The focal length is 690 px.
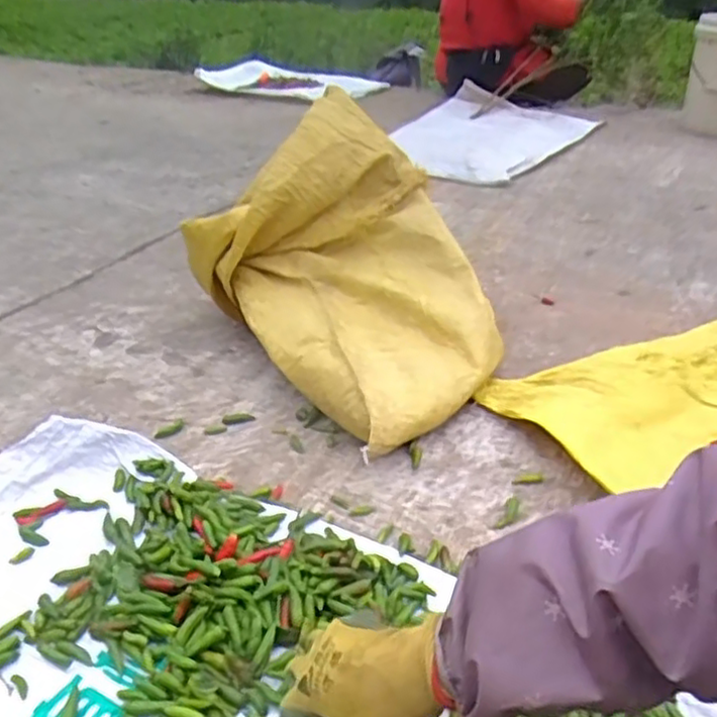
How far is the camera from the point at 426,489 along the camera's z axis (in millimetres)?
756

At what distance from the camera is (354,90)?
234.7 cm

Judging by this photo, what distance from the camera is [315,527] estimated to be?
68.5 centimetres

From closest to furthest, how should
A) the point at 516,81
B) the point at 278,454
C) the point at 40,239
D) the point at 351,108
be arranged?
1. the point at 278,454
2. the point at 351,108
3. the point at 40,239
4. the point at 516,81

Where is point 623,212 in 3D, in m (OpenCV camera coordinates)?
(0.590, -0.325, 1.540)

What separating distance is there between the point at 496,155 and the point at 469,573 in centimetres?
147.6

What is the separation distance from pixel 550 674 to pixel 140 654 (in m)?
0.351

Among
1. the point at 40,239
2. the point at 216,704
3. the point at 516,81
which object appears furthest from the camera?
the point at 516,81

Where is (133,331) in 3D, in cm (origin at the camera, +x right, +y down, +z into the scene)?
(-33.4, -4.0, 102.9)

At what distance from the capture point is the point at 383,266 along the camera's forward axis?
95.1cm

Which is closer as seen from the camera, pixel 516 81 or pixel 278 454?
pixel 278 454

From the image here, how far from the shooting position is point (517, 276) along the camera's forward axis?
124.4cm

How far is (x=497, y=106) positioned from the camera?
2.230 meters

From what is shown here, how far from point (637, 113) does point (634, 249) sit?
118.6cm

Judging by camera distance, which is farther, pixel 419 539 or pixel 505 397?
pixel 505 397

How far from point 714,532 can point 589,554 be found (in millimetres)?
63

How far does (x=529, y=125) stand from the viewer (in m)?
2.035

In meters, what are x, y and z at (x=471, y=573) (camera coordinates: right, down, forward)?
(0.067, 0.128, 0.413)

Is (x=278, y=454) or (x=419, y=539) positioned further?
(x=278, y=454)

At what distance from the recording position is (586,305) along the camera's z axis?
1171mm

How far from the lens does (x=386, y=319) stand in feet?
3.008

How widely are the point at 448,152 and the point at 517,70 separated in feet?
2.961

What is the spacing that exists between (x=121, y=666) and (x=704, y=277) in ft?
3.817
